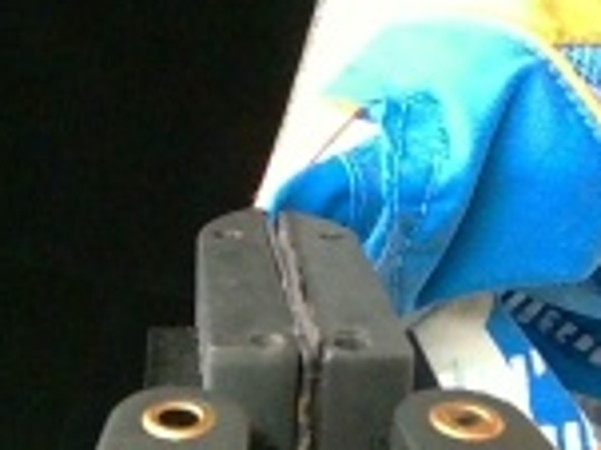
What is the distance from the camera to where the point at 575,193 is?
133mm

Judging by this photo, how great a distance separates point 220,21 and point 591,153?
1149 millimetres

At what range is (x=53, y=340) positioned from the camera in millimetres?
1213

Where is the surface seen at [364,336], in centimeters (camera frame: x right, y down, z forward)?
(0.6, 1.1, 8.6)

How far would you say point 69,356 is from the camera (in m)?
1.233

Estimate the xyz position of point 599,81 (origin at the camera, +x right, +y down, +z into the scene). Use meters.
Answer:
(0.043, -0.021, 0.132)

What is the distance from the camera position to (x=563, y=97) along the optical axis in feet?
0.429

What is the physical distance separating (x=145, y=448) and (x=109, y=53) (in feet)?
3.743

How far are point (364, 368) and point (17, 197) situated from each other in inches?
44.02

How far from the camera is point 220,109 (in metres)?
1.268

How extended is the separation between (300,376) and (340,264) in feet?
0.066

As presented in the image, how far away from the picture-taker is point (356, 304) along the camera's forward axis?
92 millimetres

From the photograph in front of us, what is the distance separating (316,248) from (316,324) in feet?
0.072

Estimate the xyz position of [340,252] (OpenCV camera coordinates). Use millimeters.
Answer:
(5, 3, 107)

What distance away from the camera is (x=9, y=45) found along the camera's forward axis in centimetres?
107.8

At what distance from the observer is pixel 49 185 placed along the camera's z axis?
3.779 ft

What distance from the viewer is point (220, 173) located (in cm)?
129.5
